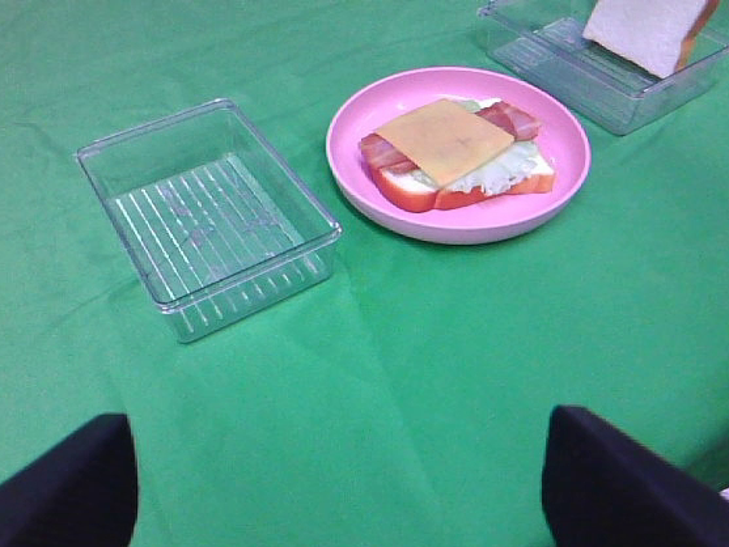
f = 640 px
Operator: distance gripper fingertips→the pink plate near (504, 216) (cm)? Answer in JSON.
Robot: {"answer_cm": 41.3}
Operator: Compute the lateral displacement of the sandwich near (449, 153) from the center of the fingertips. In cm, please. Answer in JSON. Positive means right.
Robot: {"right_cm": 9.4}
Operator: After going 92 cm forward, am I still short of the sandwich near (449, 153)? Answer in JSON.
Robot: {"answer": false}
